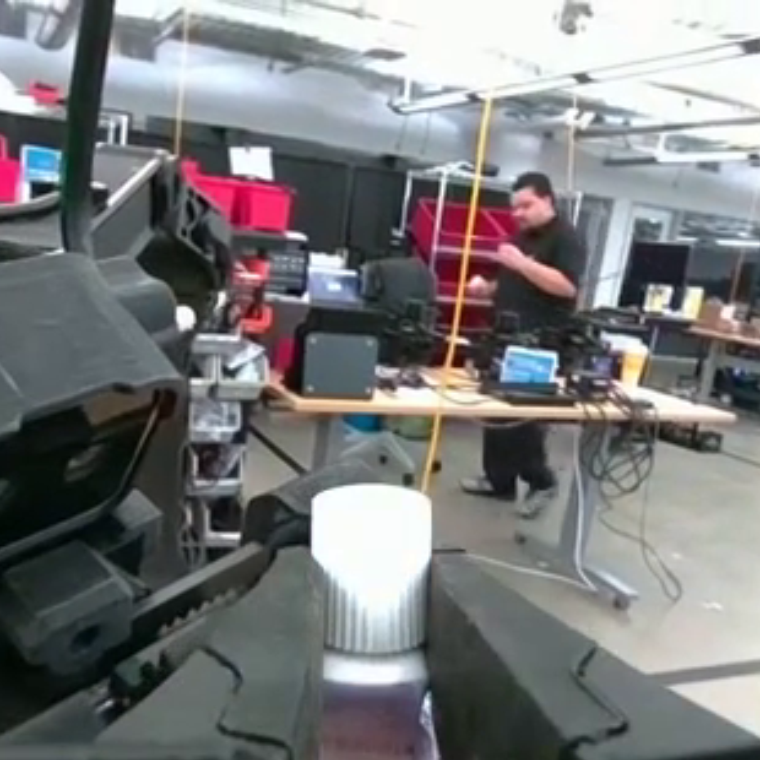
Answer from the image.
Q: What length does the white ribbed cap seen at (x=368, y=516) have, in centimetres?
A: 2.1 centimetres.
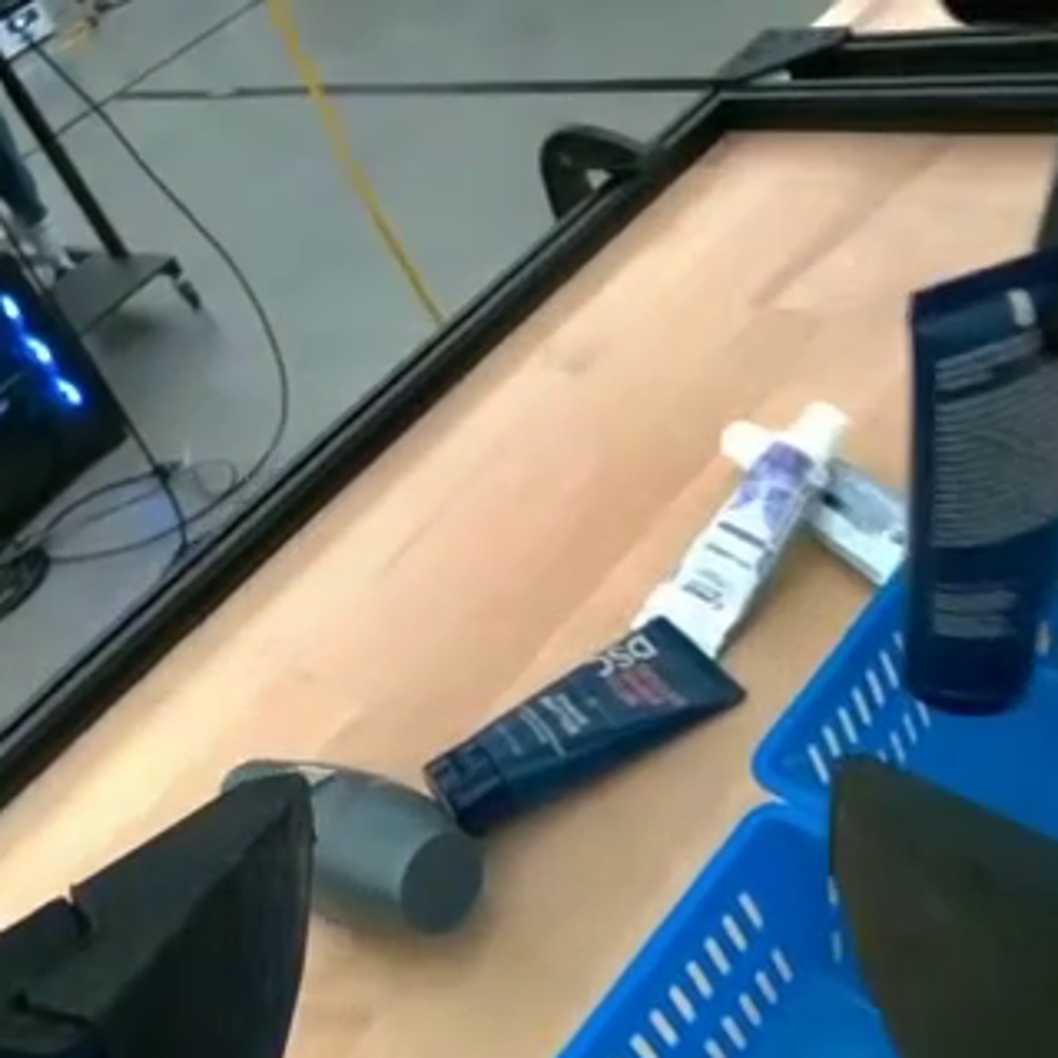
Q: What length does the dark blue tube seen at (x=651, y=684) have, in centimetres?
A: 10.1 centimetres.
